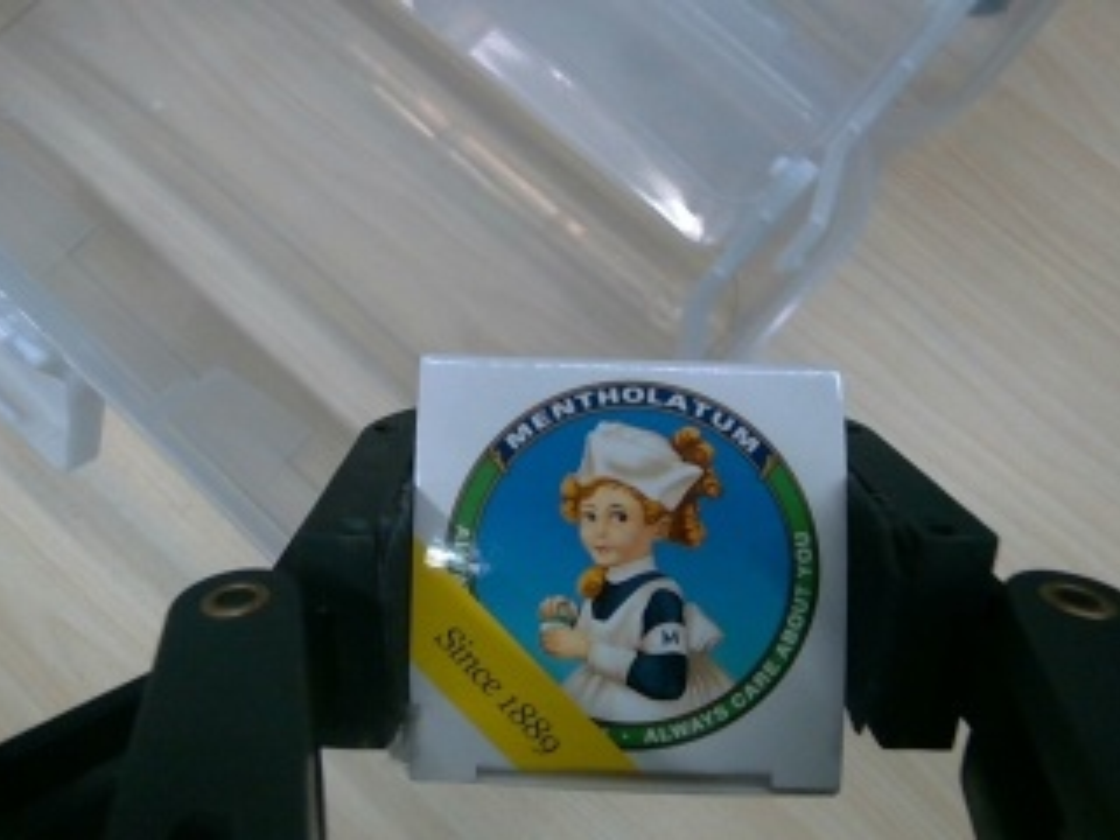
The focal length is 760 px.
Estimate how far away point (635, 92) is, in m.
0.318
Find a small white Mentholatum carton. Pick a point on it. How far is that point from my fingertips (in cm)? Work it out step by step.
Where the fingertips would meet: at (605, 463), depth ≈ 11.2 cm
Small white Mentholatum carton: at (631, 523), depth ≈ 7.5 cm
Ahead = object depth - fingertip depth = 7.5 - 11.2 = -3.7 cm
Right of the fingertips ≈ 0.0 cm
Down from the fingertips ≈ 0.4 cm
Total distance = √(ahead² + right² + down²) = √((-3.7)² + 0.0² + 0.4²) = 3.7 cm
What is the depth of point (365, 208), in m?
0.302
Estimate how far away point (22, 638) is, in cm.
26.8
